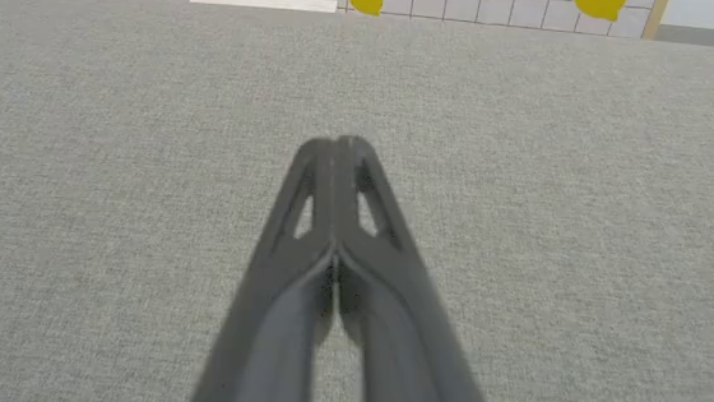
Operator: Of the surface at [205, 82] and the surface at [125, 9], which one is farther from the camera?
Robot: Farther: the surface at [125, 9]
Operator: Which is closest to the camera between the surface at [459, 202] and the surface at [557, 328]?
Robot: The surface at [557, 328] is closer.
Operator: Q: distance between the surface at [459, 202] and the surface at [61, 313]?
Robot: About 15.7cm apart.
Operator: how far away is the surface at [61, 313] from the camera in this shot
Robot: Maybe 21.3cm.
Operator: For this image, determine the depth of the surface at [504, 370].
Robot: About 21.4cm.
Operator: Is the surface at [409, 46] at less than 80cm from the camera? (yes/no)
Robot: yes
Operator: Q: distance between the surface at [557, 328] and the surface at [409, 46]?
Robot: 20.7cm
